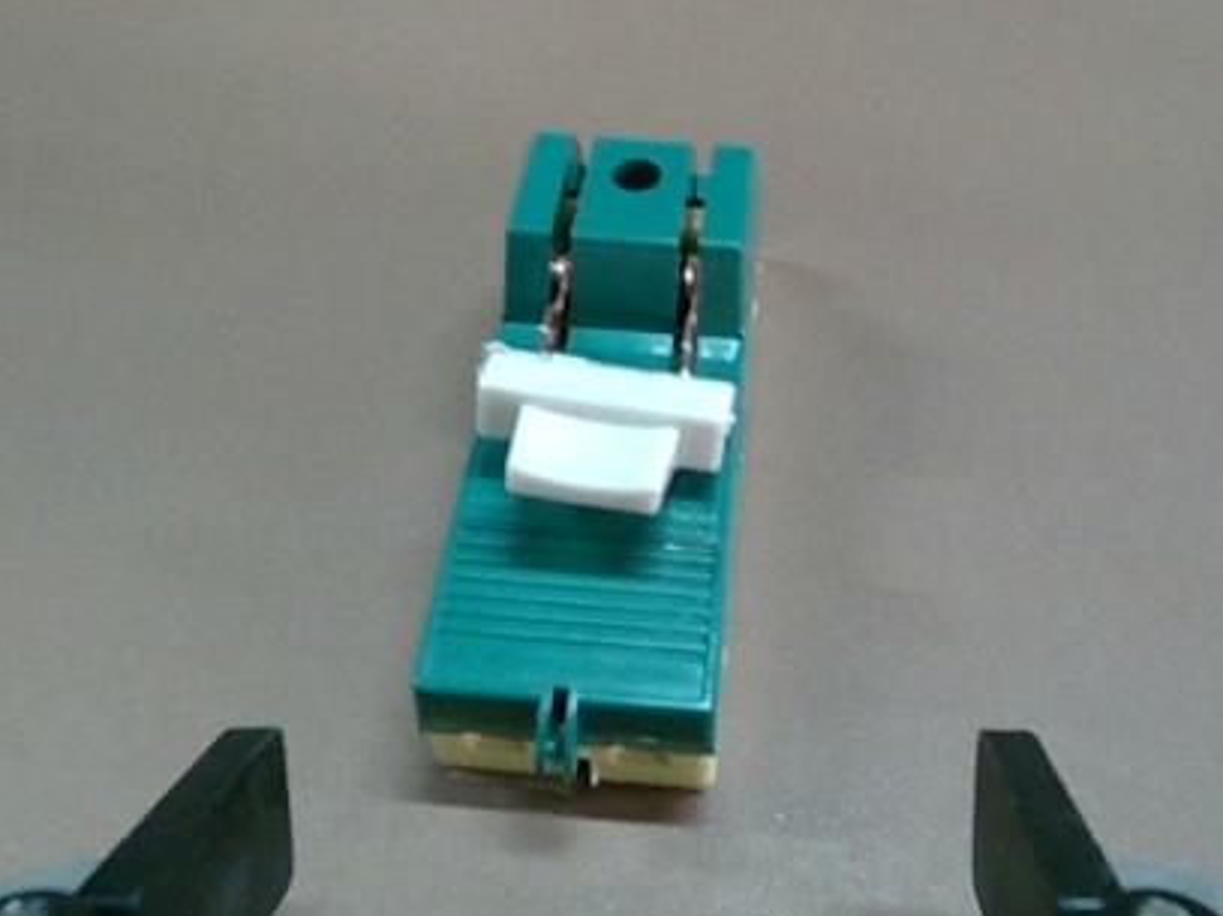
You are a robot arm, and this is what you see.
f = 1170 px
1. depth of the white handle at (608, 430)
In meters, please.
0.170 meters
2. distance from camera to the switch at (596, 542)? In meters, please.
0.174 meters
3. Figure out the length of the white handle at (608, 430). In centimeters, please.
3.7 centimeters
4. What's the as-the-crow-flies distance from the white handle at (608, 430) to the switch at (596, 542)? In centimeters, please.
1.8 centimeters
